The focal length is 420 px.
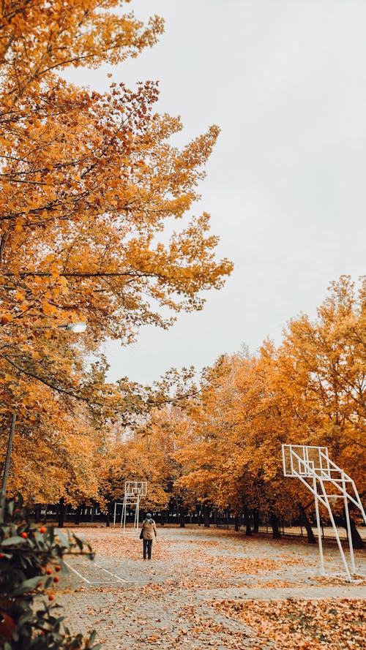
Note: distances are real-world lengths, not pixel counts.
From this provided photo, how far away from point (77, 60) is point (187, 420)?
115 ft

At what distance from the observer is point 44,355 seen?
613 centimetres

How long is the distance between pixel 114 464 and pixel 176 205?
34.4 meters

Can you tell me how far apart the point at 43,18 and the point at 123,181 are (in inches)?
90.7

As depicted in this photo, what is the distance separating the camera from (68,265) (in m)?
5.83

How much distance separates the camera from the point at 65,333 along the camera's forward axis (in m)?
8.55

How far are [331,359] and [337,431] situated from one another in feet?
10.4

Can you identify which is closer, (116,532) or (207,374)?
(207,374)

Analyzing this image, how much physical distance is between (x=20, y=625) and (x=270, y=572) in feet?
41.1

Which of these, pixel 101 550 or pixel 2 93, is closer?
pixel 2 93

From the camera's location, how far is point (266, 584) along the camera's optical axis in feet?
33.4

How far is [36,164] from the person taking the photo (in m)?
6.01

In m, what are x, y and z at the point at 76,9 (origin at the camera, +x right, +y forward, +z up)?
(-0.89, 3.50, 2.63)

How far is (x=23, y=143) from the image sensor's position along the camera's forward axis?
219 inches

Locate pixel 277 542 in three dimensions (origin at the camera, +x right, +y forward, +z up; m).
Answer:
(5.40, 24.14, -12.53)

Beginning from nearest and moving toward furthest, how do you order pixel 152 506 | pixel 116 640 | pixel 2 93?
pixel 2 93, pixel 116 640, pixel 152 506

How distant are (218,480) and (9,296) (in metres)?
21.9

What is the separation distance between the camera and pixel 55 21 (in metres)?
3.52

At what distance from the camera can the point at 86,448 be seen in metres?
11.5

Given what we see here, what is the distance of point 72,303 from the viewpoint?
6301 millimetres

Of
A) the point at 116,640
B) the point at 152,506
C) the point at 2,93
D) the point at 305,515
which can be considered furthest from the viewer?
the point at 152,506

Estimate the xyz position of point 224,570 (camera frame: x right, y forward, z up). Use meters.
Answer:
(1.22, 12.40, -7.26)
